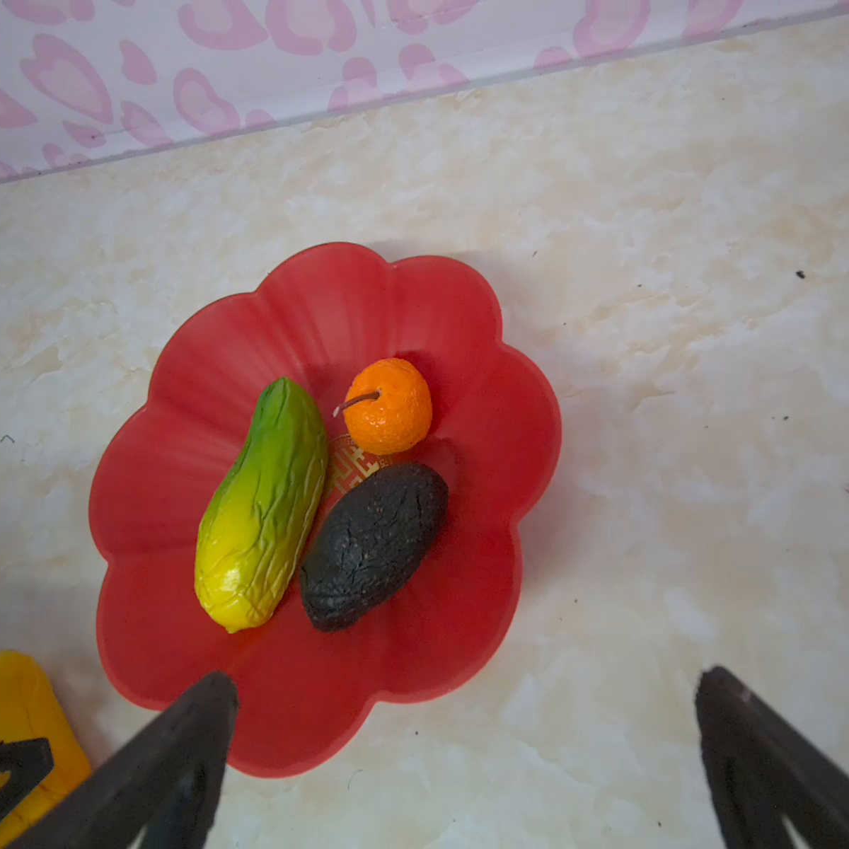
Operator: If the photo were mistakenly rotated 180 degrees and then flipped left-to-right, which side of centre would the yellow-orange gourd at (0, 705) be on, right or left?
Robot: left
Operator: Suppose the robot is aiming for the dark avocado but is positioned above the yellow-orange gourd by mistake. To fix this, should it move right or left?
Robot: right
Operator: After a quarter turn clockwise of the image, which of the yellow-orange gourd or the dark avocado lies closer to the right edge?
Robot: the dark avocado
